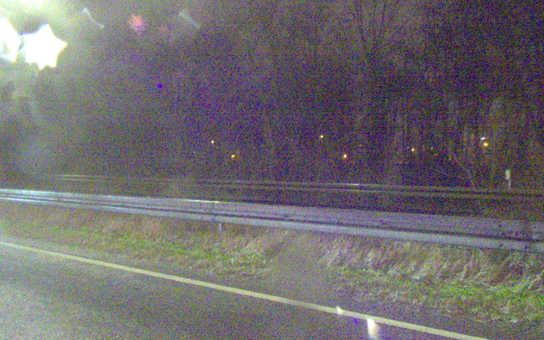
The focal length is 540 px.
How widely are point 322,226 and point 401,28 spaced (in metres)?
38.9

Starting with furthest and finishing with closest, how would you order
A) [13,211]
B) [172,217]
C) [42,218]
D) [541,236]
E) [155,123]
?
[155,123]
[13,211]
[42,218]
[172,217]
[541,236]

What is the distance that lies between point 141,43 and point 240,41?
2289cm

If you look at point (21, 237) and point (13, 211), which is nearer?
point (21, 237)

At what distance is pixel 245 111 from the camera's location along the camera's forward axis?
27488 mm

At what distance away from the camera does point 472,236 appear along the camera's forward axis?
5775mm

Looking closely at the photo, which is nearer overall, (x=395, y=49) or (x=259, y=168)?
(x=259, y=168)

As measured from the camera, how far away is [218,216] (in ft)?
25.0

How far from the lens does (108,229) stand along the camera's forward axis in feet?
28.9

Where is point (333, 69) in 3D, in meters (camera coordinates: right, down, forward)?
(4.76, -7.71, 42.57)

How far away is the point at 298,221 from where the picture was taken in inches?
272

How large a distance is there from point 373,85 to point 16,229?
119 ft

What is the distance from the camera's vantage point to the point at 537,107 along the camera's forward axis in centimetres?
2960

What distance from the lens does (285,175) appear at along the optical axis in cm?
2386

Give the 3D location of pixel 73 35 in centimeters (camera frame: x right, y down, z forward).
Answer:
(-1468, -966, 3797)

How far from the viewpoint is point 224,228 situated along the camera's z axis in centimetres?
809

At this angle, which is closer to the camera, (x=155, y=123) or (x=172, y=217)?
(x=172, y=217)

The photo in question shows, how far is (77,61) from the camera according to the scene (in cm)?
3857

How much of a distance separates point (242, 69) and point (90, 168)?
13.7 metres

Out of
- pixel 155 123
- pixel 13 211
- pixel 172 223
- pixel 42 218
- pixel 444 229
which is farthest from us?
pixel 155 123

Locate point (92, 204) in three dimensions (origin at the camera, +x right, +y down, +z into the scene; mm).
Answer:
(-3258, 626, 9454)

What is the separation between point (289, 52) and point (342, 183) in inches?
288

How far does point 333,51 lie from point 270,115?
42.0 meters
